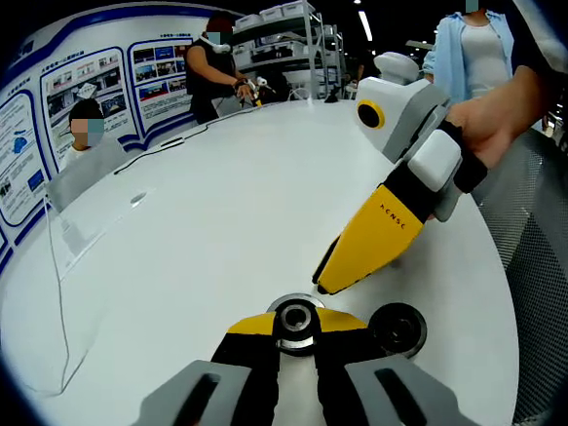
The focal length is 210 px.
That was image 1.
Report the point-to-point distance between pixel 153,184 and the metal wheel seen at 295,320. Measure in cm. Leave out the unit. 44.0
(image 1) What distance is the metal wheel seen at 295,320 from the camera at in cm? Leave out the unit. 11.9
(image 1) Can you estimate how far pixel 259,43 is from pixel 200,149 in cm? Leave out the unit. 365.9
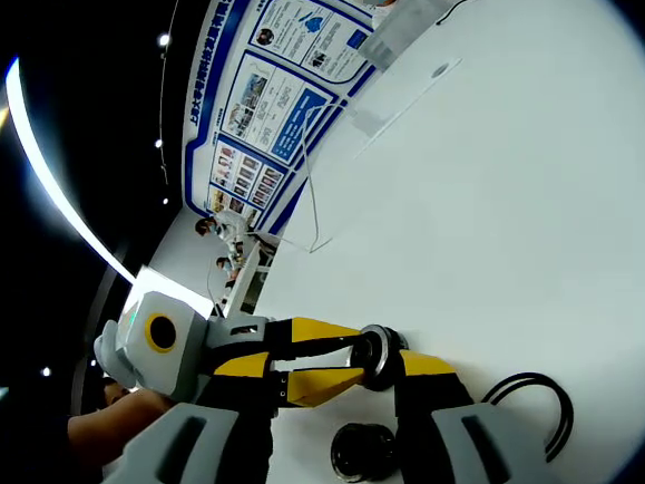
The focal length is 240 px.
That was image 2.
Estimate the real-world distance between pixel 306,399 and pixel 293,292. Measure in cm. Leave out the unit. 29.4
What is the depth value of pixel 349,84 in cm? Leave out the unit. 179.7
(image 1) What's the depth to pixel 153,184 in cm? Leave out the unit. 40.4
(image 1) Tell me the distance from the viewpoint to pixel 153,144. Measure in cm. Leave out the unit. 186.3
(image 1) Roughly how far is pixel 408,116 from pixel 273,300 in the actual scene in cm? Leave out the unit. 17.5
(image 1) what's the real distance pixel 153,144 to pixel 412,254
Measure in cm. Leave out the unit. 244.3
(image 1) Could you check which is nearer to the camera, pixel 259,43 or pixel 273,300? pixel 273,300
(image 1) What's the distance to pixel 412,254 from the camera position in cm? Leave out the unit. 16.7
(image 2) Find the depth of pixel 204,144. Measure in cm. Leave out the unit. 275.7
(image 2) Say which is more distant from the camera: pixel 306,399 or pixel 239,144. pixel 239,144
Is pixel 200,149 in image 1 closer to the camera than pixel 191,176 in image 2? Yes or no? yes
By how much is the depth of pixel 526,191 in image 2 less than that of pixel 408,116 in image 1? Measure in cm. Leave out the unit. 2.3
